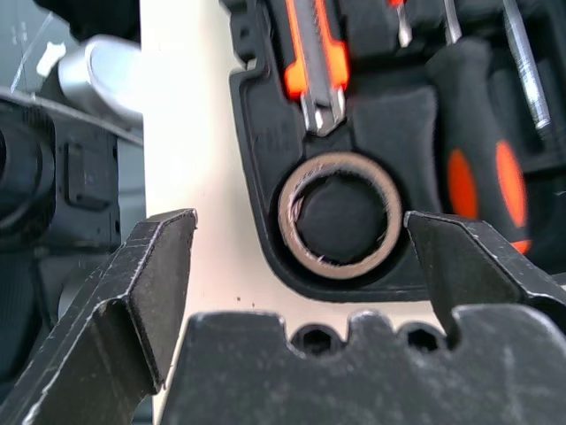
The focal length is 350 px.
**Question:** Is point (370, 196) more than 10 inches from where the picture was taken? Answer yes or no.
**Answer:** No.

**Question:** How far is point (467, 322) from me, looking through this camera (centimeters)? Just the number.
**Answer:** 5.0

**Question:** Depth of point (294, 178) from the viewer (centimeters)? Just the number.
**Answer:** 14.8

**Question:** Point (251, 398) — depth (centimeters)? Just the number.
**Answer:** 3.9

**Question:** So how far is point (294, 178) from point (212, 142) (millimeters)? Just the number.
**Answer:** 60

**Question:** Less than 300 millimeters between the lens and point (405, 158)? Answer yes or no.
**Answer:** Yes.

